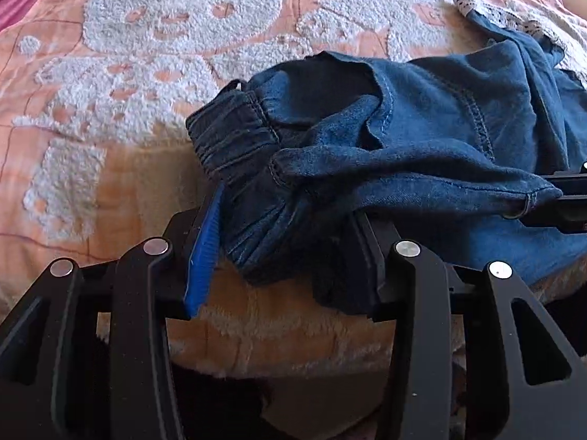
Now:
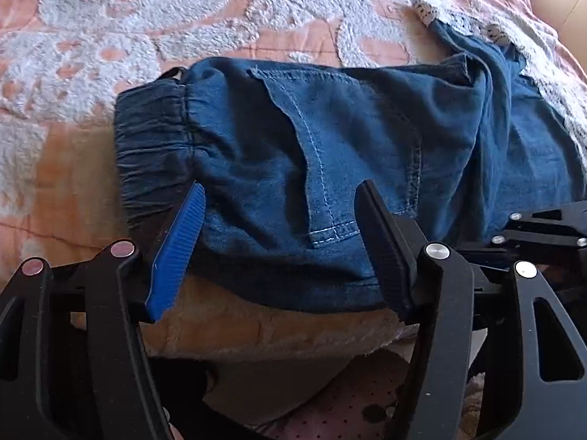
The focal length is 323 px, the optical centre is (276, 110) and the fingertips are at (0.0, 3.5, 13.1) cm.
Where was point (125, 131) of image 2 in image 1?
[214, 146]
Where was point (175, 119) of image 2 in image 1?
[256, 123]
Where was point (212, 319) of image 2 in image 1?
[286, 335]
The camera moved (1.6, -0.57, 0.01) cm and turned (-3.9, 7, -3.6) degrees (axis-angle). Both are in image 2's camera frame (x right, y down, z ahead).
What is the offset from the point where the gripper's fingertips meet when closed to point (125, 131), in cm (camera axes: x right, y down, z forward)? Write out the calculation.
Match in image 1: (214, 146)
Lens distortion: too large to triangulate
Depth by eye ≈ 14.8 cm
Right of the camera ≈ -7.5 cm
Down from the camera ≈ 1.1 cm
Offset = (right, down, depth) − fingertips = (-7.5, 1.1, 14.8) − (0.0, 3.5, 13.1) = (-7.5, -2.4, 1.7) cm
Would the fingertips close on that exact spot? no
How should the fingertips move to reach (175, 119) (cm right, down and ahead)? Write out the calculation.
Match in image 1: (256, 123)
Lens distortion: too large to triangulate
Depth by eye ≈ 15.0 cm
Right of the camera ≈ -4.9 cm
Down from the camera ≈ 0.5 cm
Offset = (right, down, depth) − fingertips = (-4.9, 0.5, 15.0) − (0.0, 3.5, 13.1) = (-4.9, -3.0, 1.9) cm
Would the fingertips close on that exact spot? no
